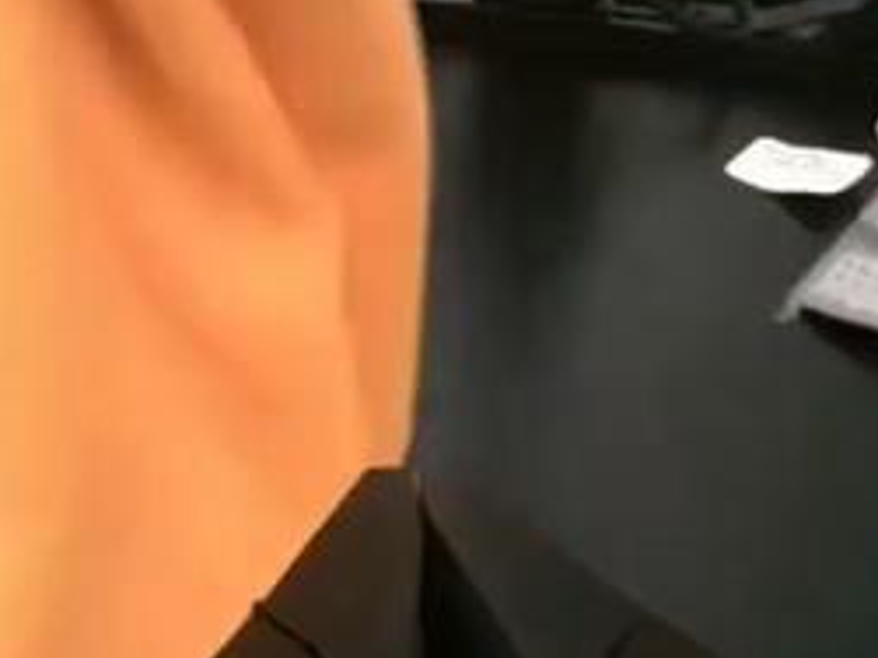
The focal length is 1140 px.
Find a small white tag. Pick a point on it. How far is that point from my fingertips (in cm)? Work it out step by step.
Where the fingertips would meet: at (418, 526), depth ≈ 11.0 cm
Small white tag: at (788, 173), depth ≈ 47.4 cm
Forward = object depth - fingertip depth = 47.4 - 11.0 = 36.4 cm
Right of the fingertips ≈ 19.0 cm
Down from the fingertips ≈ -8.4 cm
Straight-line distance = √(forward² + right² + down²) = √(36.4² + 19.0² + (-8.4)²) = 41.9 cm
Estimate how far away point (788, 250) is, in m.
0.44
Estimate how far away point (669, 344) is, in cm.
40.8
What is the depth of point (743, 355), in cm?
40.4
